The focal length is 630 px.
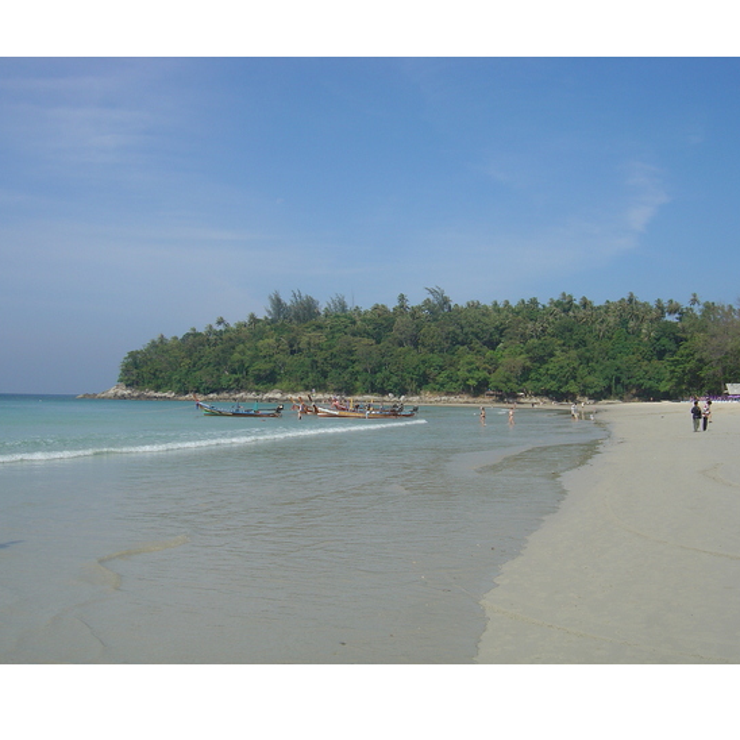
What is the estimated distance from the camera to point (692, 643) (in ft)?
17.2

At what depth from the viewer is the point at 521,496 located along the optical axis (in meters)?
13.5

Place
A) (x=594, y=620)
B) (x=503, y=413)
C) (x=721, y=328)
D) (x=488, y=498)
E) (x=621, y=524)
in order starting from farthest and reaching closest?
(x=503, y=413), (x=721, y=328), (x=488, y=498), (x=621, y=524), (x=594, y=620)

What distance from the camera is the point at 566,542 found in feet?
29.5

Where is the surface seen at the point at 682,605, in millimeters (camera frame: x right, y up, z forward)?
(3032, -2286, 6133)

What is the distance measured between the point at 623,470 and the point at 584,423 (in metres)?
38.7

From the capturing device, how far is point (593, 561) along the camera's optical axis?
26.0ft

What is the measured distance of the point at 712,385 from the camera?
75.8 metres

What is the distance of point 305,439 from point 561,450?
13.9m

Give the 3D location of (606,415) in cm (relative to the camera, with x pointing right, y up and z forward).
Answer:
(2503, -478, 6655)

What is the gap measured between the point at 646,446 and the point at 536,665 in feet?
70.3

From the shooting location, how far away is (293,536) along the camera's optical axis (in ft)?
32.4

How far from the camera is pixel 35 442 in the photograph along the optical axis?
31318mm

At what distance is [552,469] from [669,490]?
6177 millimetres

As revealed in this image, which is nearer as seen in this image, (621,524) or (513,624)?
(513,624)

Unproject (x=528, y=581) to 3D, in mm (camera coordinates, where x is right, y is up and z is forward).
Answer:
(1804, -2404, 7197)

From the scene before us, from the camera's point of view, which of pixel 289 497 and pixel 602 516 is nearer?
pixel 602 516

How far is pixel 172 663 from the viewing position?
518 cm

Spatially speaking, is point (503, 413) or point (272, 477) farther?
point (503, 413)

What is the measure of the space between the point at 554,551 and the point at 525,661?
365 cm

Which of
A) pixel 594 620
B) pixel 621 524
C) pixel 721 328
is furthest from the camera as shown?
pixel 721 328

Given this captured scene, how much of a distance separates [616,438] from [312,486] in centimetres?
2158

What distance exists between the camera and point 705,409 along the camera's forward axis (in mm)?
31100
